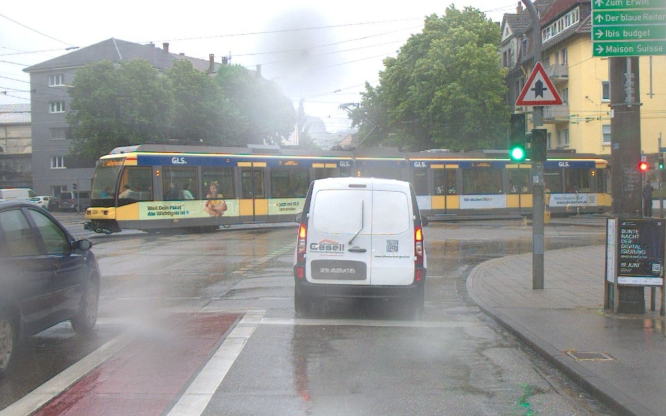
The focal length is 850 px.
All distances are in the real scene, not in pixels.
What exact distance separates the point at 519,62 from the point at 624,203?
2.37 meters

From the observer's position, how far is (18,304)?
726cm

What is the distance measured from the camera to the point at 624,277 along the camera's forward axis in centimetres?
1148

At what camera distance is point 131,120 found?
77190 millimetres

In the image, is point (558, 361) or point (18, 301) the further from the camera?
point (558, 361)

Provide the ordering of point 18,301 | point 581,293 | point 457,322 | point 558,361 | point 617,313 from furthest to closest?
point 581,293 → point 617,313 → point 457,322 → point 558,361 → point 18,301

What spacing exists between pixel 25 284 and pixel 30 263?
66 centimetres

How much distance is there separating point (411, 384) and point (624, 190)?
13.1 ft

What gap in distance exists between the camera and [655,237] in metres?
11.4

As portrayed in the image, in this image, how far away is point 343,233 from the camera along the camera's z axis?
10701 millimetres

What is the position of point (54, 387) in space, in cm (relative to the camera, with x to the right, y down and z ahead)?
(-221, 136, 686)

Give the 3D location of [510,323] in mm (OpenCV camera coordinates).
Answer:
(2166, 1348, 10287)

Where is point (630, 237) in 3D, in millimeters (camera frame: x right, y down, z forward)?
(4062, 378, 11452)

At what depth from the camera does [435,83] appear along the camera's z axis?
208 ft

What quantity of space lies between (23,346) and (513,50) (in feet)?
25.2

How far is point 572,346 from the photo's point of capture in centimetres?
827

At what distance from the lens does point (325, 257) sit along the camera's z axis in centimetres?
1073

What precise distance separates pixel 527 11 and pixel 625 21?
1331 mm

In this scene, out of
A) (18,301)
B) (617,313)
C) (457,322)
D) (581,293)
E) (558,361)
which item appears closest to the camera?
(18,301)

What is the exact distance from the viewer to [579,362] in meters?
7.55

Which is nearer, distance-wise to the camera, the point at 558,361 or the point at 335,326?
the point at 558,361

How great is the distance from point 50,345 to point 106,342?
1874 mm

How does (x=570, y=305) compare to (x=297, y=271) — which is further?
(x=570, y=305)
